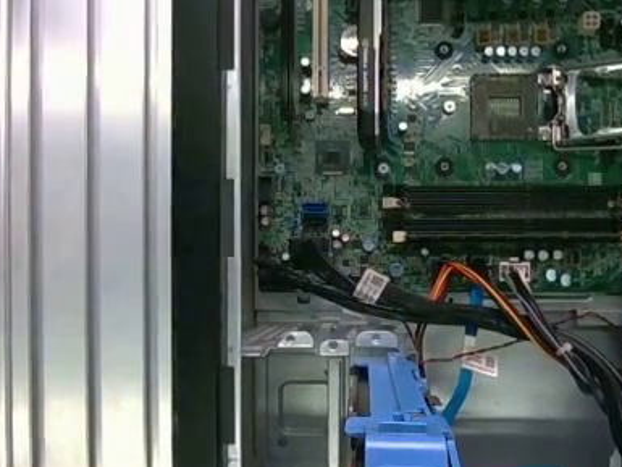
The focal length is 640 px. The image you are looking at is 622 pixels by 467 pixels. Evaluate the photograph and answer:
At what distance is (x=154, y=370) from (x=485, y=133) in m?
0.270

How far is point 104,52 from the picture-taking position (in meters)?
0.457

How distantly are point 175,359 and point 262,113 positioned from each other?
0.208 meters

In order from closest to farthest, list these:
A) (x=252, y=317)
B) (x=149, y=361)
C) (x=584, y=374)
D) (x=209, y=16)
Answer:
(x=209, y=16), (x=584, y=374), (x=252, y=317), (x=149, y=361)

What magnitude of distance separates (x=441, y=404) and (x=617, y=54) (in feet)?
0.831

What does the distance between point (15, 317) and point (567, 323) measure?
373 mm

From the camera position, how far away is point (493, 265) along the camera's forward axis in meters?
0.387

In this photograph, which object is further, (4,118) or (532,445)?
(4,118)

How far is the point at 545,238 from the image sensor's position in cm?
39.3

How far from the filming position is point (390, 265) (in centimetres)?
40.4

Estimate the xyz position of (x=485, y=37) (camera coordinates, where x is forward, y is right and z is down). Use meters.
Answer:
(0.408, 0.112, -0.125)

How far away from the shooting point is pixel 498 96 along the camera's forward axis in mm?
406

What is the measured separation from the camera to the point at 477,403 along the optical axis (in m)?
0.417

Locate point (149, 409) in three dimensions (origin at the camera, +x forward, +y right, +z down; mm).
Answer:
(437, -109, 120)

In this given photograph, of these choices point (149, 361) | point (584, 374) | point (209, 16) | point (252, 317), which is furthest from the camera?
point (149, 361)

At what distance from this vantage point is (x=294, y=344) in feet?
0.885

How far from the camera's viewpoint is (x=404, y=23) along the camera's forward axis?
416 millimetres

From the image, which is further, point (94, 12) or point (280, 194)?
point (94, 12)

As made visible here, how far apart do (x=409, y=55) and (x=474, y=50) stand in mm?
42

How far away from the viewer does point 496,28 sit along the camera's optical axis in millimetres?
409

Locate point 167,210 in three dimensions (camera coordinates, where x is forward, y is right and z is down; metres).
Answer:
(0.445, -0.097, -0.015)

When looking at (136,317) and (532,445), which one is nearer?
(532,445)

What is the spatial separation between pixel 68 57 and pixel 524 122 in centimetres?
31.1
